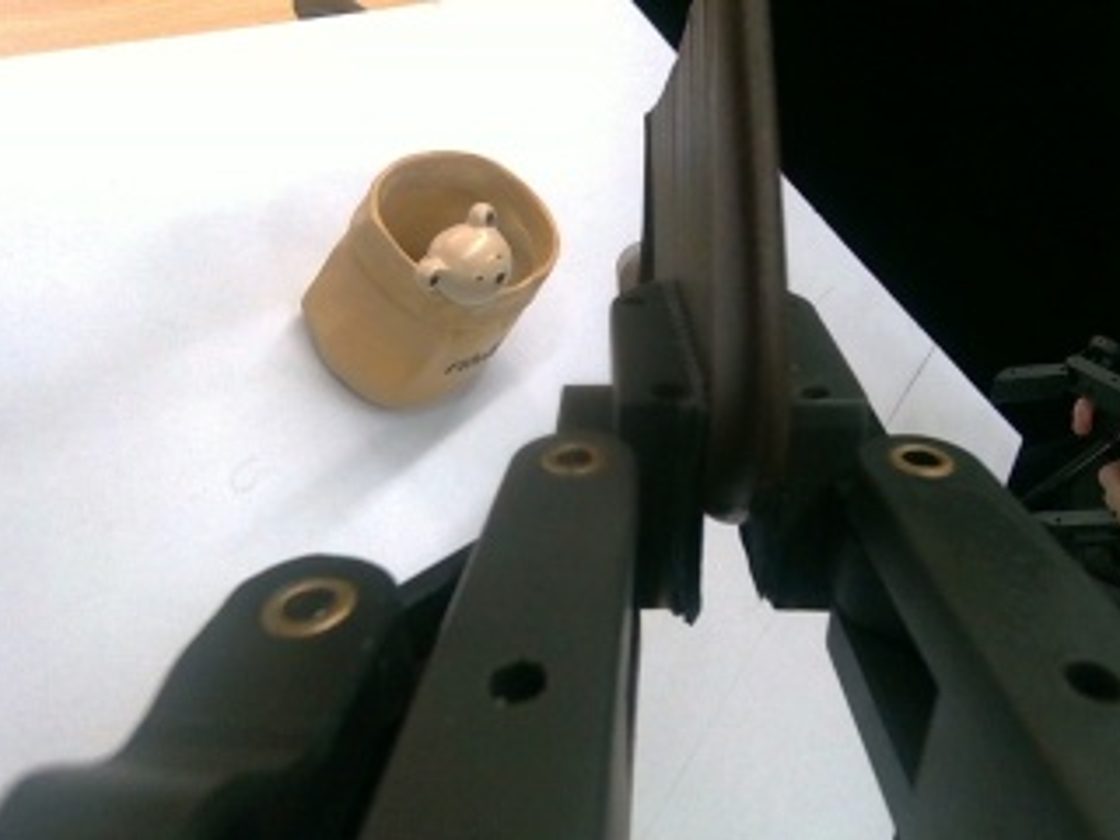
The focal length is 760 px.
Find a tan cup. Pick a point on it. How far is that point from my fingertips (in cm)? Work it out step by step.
Where the fingertips would meet: at (688, 387), depth ≈ 10.8 cm
Tan cup: at (404, 341), depth ≈ 28.2 cm
Forward = object depth − fingertip depth = 28.2 − 10.8 = 17.4 cm
Right of the fingertips ≈ -9.8 cm
Down from the fingertips ≈ -2.5 cm
Straight-line distance = √(forward² + right² + down²) = √(17.4² + (-9.8)² + (-2.5)²) = 20.1 cm
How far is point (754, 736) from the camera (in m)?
0.342
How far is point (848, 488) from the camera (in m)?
0.084
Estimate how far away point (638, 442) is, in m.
0.088
